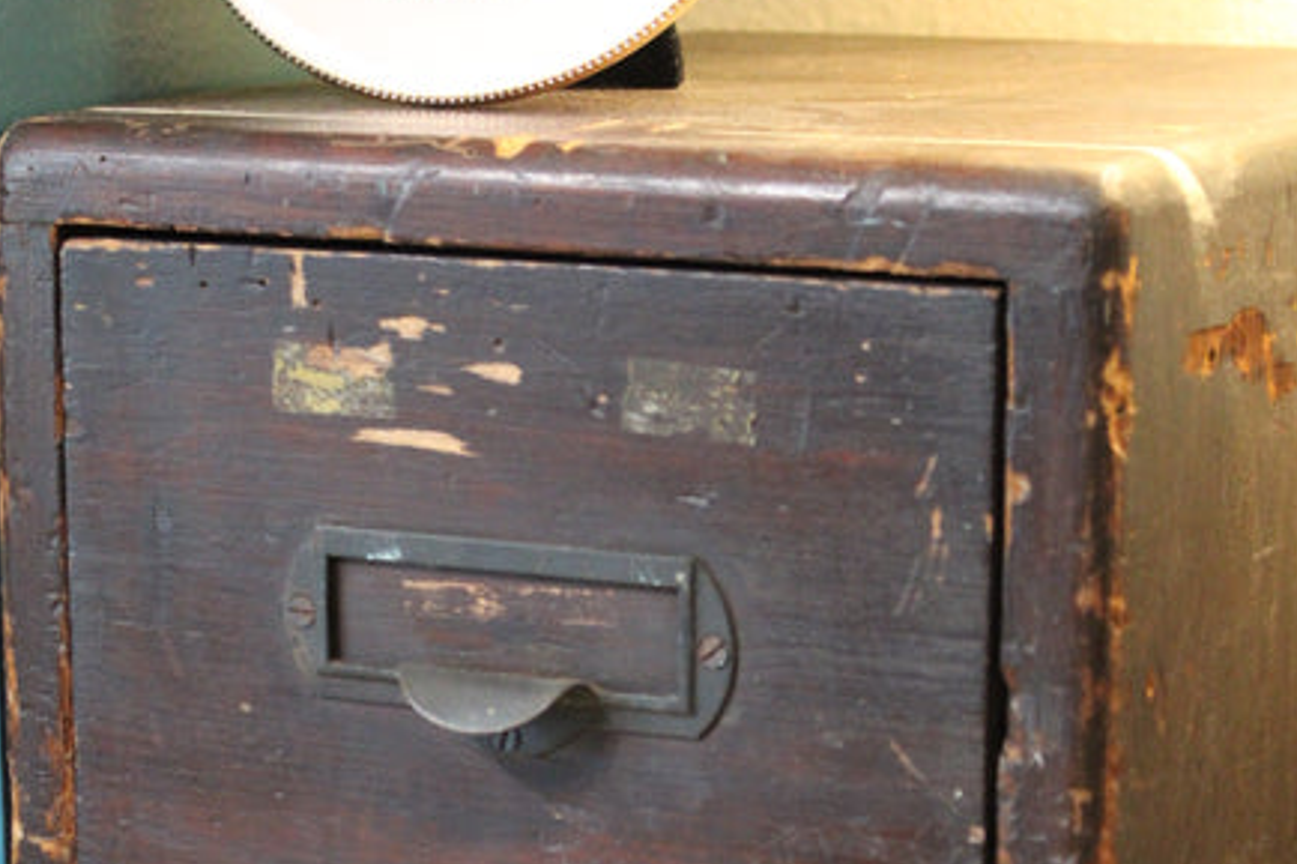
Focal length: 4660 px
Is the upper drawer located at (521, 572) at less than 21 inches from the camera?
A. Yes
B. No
B. No
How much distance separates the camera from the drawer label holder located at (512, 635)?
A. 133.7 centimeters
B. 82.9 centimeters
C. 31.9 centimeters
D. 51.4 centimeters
B. 82.9 centimeters
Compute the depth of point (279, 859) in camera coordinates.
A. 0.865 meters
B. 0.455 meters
A. 0.865 meters
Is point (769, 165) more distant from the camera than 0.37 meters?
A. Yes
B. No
A. Yes
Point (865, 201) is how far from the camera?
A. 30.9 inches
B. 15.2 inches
A. 30.9 inches
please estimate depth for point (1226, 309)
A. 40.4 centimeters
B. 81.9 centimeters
B. 81.9 centimeters
